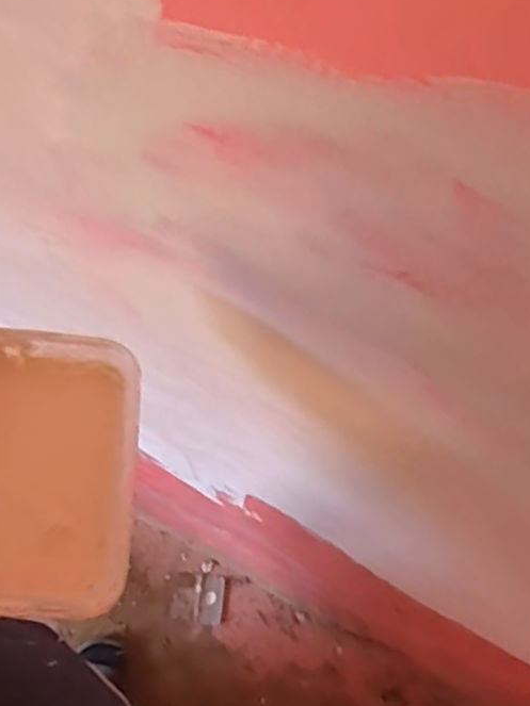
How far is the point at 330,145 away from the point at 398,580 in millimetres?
725

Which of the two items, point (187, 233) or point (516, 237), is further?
point (187, 233)

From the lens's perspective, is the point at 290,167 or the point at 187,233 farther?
the point at 187,233

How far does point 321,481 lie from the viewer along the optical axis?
72.5 centimetres

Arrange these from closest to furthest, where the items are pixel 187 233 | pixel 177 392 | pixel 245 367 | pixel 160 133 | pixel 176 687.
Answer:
pixel 160 133 → pixel 187 233 → pixel 245 367 → pixel 177 392 → pixel 176 687

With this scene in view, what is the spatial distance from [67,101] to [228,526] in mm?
970

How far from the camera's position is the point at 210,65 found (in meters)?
0.314

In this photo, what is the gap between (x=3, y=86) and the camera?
1.385 ft

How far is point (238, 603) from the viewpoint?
1.499m

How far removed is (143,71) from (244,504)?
2.415 ft

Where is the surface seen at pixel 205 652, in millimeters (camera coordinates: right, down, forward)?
(-135, 679, 1455)

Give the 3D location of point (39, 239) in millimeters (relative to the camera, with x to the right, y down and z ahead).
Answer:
(-182, -91, 540)

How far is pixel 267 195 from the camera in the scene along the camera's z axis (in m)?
0.364

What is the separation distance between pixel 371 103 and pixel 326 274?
0.128 metres

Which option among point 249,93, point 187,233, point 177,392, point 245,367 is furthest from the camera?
point 177,392

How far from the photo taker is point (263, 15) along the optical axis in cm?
27.9

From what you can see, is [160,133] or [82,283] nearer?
[160,133]

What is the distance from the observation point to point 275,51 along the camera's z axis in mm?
288

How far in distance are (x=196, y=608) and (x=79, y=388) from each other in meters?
1.169

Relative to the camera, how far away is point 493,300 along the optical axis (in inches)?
13.86

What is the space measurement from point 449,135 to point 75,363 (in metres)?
0.281

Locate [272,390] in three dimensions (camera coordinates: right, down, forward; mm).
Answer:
(6, 34, 580)

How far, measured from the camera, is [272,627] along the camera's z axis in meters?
1.497
